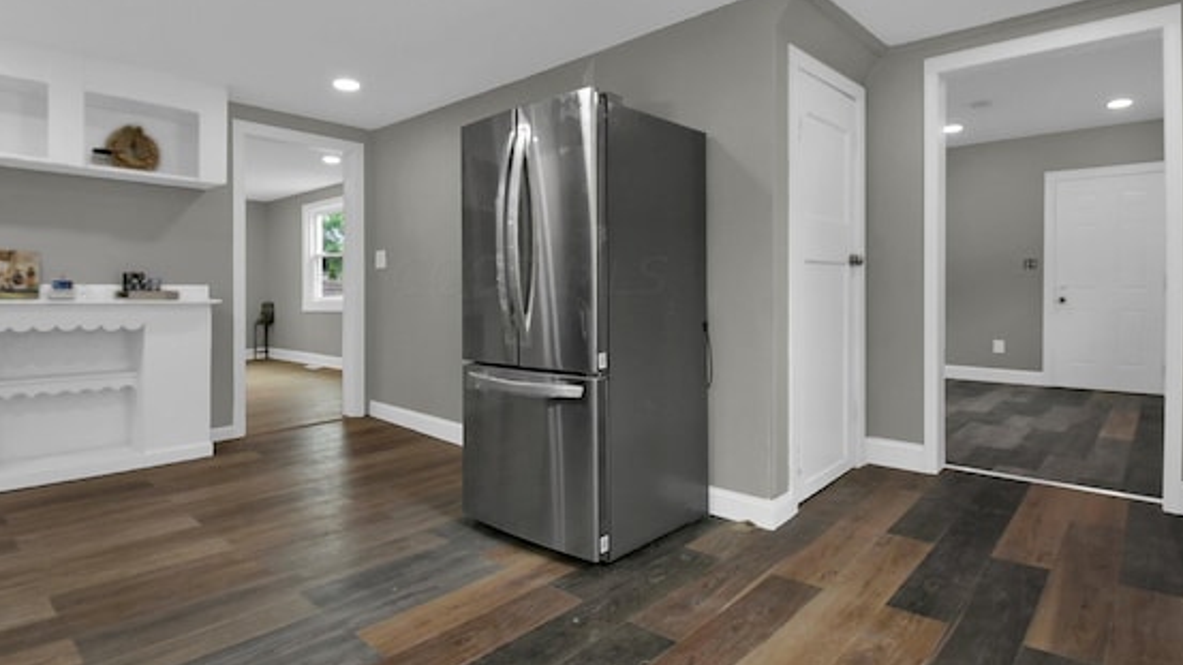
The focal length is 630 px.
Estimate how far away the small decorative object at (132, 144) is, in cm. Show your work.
Opposite edges: (104, 146), (159, 147)
Physical size ≈ 34.0 cm
Apparent size = √((159 − 104)² + (147 − 146)²) = 55 px
Depth = focal length × physical size / apparent size = 630 × 34.0 / 55 = 389.5 cm
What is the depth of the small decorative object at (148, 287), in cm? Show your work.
Opposite edges: (116, 291), (180, 294)
Physical size ≈ 39.2 cm
Apparent size = √((180 − 116)² + (294 − 291)²) = 64 px
Depth = focal length × physical size / apparent size = 630 × 39.2 / 64 = 385.9 cm
